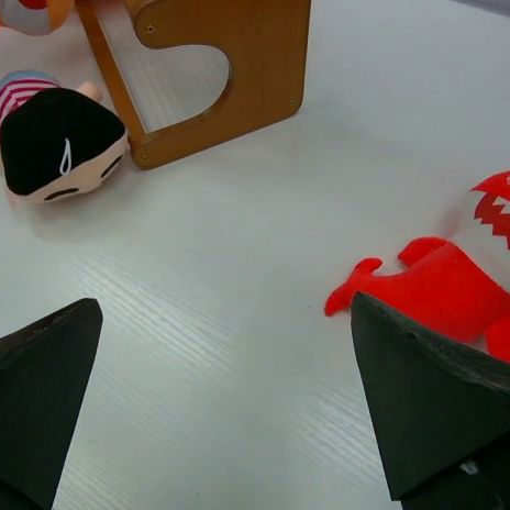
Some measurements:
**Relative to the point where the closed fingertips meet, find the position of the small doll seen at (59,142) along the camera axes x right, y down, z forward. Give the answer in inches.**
[-5.9, -4.4, 8.7]

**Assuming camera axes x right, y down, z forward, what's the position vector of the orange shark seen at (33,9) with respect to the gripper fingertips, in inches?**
[-7.6, -9.9, 10.5]

